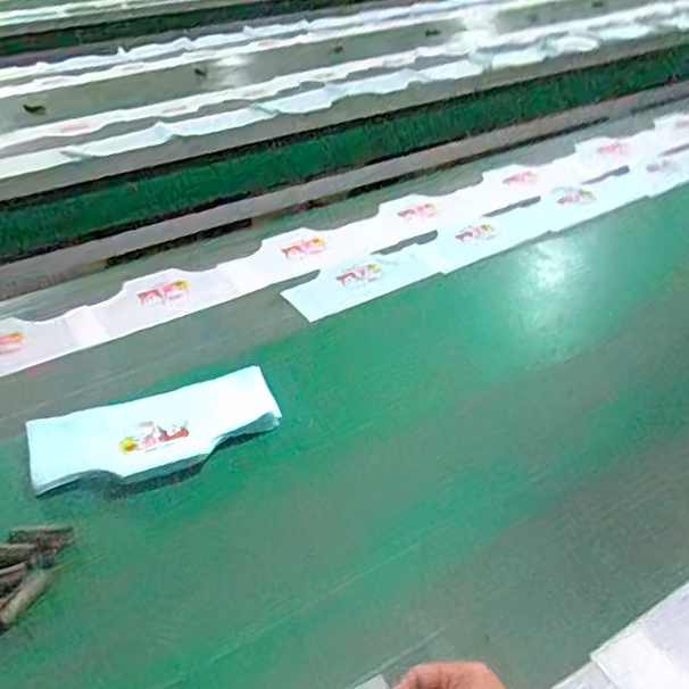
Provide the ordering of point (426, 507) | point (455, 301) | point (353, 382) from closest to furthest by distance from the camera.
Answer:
point (426, 507) → point (353, 382) → point (455, 301)

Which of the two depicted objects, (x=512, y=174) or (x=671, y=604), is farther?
(x=512, y=174)

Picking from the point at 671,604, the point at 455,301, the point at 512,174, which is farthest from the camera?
the point at 512,174

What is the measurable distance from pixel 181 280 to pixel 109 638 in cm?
65.0

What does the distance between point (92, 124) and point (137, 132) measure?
21.5 centimetres

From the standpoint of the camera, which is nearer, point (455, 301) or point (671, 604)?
point (671, 604)

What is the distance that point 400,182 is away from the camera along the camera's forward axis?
1560 millimetres

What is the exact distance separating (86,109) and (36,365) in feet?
5.035

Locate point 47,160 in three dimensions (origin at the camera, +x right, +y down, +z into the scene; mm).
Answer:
(-778, -480, 1794)

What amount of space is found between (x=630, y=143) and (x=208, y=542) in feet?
4.420

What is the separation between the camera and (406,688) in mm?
511

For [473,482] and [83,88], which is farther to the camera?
[83,88]

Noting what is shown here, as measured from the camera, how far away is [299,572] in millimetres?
727

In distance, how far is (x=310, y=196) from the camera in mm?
1658

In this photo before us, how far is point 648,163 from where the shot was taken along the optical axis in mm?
1548

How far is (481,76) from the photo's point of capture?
2499mm

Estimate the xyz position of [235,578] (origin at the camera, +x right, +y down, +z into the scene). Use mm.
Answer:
(-115, 248, 727)

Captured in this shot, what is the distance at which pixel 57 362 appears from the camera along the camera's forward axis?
1.023 m

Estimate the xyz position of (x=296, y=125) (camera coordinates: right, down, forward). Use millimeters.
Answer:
(-139, -630, 1974)

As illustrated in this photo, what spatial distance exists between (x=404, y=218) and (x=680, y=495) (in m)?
0.758

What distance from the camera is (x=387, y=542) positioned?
2.416 ft

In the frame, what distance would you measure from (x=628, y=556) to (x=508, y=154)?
1.105 m

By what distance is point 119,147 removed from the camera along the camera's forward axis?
182.3cm
